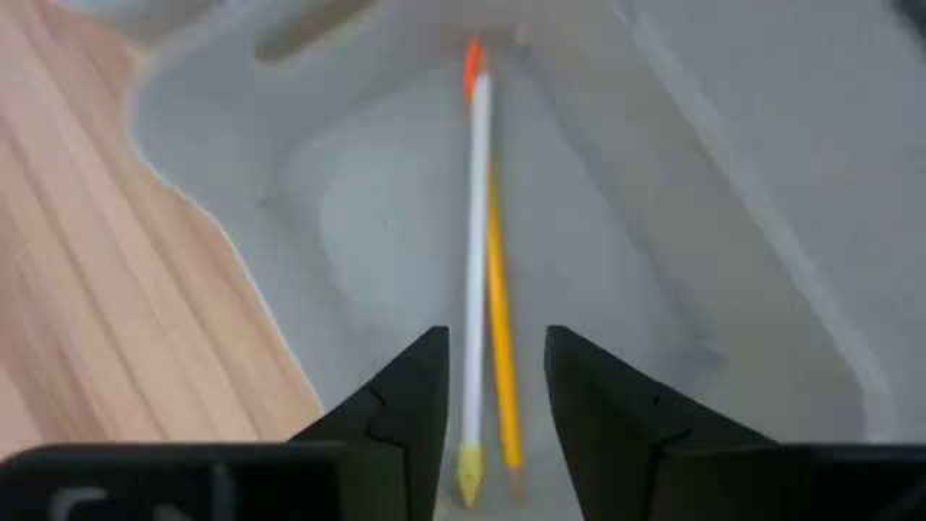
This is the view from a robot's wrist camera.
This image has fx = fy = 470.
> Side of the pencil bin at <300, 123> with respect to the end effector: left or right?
left
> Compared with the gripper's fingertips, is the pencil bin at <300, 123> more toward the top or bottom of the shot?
top
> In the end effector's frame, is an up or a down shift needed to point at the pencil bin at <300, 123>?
up
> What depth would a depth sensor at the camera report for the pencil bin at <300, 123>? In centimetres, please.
19.0
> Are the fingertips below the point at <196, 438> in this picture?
no
